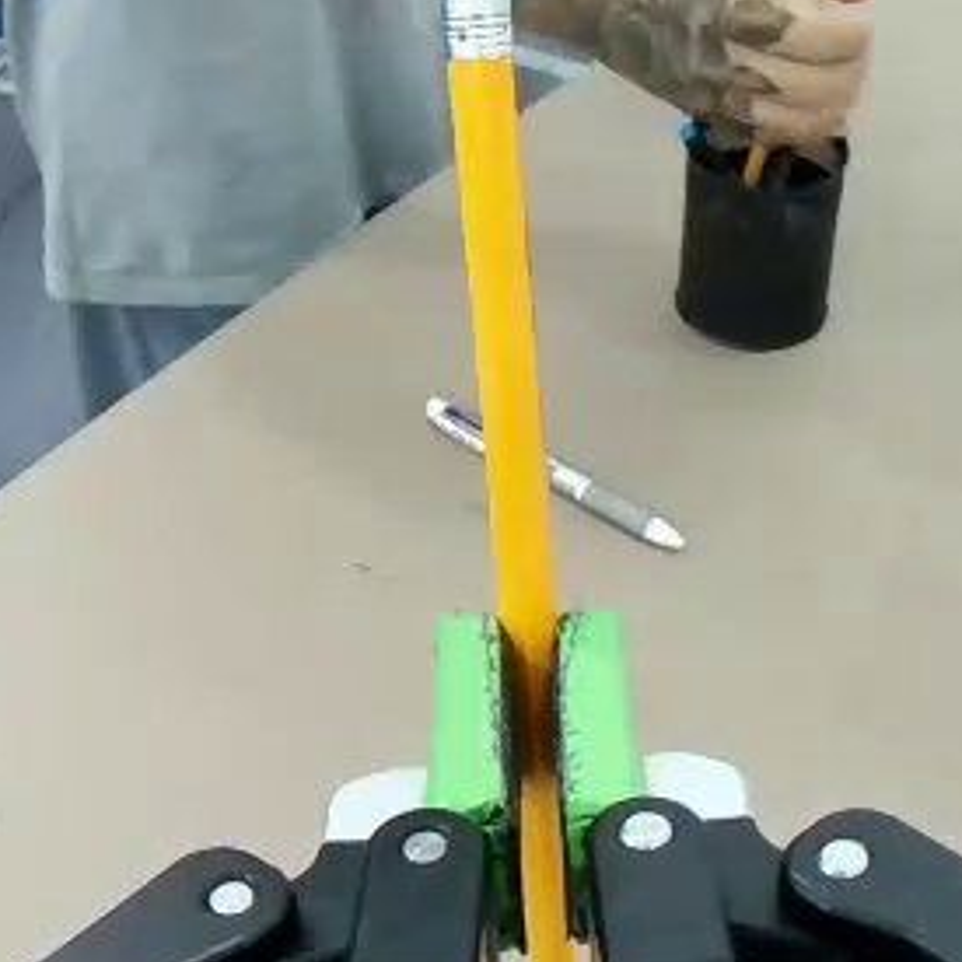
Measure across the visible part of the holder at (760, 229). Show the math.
Actual span ~ 7.2 cm
Opposite edges: (683, 233), (829, 248)
Span in pixels = sqrt((829 - 683)**2 + (248 - 233)**2) = 147 px
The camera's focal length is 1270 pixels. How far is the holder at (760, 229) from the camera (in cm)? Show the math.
Distance from the camera = focal length * actual span / span in pixels = 1270 * 7.2 / 147 = 62.2 cm
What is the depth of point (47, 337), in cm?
212.9
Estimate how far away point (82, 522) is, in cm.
56.0
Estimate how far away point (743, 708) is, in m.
0.475
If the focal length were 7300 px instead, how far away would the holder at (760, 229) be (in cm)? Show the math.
Distance from the camera = focal length * actual span / span in pixels = 7300 * 7.2 / 147 = 357.6 cm
